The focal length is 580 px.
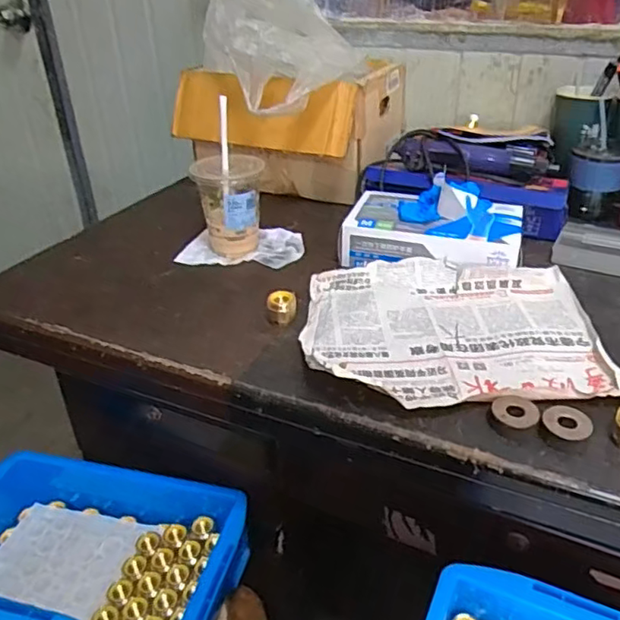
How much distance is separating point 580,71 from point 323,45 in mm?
413

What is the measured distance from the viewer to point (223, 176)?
754mm

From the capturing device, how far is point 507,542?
0.619 m

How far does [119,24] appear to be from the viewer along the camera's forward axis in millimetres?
1200

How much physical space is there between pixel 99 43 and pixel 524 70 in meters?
0.860

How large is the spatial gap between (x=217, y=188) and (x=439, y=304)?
323 millimetres

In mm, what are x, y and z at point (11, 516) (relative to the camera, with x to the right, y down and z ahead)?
(-368, 254, 746)

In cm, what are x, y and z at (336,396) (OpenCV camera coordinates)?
(2.5, 8.2, 55.2)

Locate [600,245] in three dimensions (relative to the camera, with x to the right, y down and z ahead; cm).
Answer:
(39.4, -8.7, 77.7)

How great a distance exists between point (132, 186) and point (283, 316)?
0.920 meters

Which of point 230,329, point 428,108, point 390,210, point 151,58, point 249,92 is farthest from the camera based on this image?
point 151,58

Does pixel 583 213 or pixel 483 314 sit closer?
pixel 483 314

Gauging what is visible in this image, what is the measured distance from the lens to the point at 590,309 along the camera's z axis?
2.131 feet

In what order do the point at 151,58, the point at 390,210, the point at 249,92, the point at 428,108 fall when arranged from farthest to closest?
the point at 151,58 > the point at 428,108 > the point at 249,92 > the point at 390,210

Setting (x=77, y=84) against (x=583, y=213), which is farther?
(x=77, y=84)

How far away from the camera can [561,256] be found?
0.749 m

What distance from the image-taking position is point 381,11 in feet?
3.326

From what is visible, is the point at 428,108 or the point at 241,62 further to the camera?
the point at 428,108

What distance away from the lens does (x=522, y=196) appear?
0.772 metres

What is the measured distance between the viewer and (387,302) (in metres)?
0.680

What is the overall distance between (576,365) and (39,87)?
1.423 m

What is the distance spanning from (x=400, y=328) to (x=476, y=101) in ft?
1.793

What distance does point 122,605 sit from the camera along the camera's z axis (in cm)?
66.6
